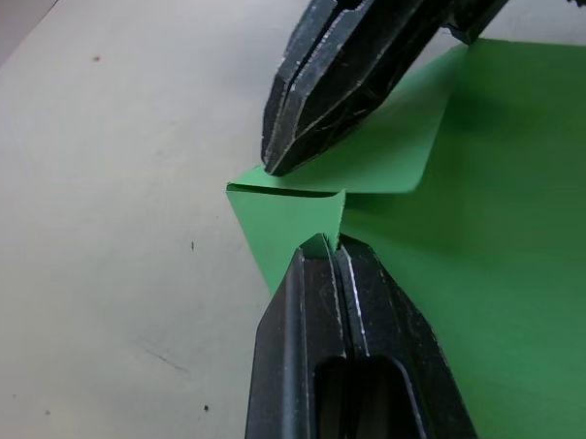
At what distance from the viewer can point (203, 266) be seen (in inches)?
4.89

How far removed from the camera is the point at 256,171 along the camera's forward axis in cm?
13.2

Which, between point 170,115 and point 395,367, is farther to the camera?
point 170,115

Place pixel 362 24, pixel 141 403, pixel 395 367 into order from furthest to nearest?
pixel 141 403 → pixel 362 24 → pixel 395 367

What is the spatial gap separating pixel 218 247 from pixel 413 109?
7.4 cm

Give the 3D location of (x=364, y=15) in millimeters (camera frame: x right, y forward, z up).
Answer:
(16, 83, 45)

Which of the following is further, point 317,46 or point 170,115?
point 170,115

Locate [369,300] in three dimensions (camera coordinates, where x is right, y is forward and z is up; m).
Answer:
(0.013, 0.067, -0.014)

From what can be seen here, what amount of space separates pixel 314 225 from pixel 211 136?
71 millimetres

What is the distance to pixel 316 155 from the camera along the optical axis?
4.57 inches

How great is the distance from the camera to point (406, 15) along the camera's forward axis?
0.083 meters

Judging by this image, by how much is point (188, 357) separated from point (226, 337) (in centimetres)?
1.3

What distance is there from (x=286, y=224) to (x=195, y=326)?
1.67 inches

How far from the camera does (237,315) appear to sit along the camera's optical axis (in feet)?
0.375

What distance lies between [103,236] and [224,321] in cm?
6.4

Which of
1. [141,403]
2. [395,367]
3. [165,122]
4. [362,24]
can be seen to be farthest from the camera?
[165,122]

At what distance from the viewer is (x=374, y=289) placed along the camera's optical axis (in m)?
0.070

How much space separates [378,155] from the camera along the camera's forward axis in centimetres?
10.6

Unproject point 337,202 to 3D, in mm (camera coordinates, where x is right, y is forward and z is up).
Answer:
(11, 100, 5)

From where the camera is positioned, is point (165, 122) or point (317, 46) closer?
point (317, 46)

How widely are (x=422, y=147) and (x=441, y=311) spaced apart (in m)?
0.042

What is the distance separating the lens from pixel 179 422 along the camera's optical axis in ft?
0.345

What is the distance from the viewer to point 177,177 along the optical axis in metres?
0.146
